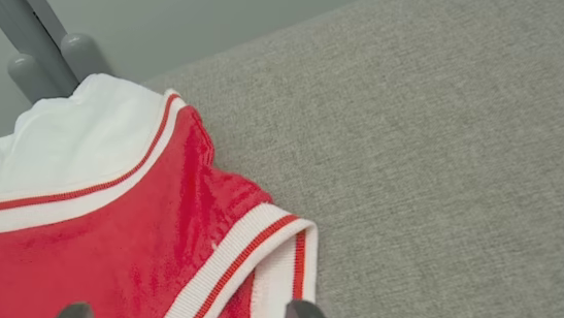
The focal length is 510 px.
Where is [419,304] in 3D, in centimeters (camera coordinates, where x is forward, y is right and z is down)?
(16.8, 4.3, 4.6)

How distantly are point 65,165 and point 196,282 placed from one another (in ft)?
0.326

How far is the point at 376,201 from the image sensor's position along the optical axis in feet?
0.655

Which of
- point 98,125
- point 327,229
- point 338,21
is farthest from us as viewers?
point 338,21

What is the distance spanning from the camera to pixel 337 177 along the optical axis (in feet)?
0.693

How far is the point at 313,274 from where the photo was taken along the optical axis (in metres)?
0.180

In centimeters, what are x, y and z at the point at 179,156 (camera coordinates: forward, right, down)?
(20.8, -4.2, -0.1)

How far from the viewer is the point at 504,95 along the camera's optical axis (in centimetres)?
22.7

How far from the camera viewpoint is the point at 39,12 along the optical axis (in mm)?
518

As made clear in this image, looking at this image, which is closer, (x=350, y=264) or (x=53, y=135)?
(x=350, y=264)

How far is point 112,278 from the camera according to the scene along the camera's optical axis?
18.9cm

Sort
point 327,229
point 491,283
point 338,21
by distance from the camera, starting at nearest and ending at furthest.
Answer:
point 491,283 → point 327,229 → point 338,21

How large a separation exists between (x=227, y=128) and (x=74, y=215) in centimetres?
8.1

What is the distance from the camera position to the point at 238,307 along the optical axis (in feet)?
0.570

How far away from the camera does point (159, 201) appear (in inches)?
7.98

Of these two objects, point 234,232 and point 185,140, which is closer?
point 234,232

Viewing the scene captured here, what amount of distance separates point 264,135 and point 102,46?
0.403 m

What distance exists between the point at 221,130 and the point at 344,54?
7.3cm

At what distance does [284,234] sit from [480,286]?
63 millimetres

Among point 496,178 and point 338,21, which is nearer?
point 496,178

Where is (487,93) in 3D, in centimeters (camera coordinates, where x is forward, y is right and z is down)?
(23.0, 8.1, -2.5)

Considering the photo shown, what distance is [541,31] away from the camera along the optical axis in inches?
9.98
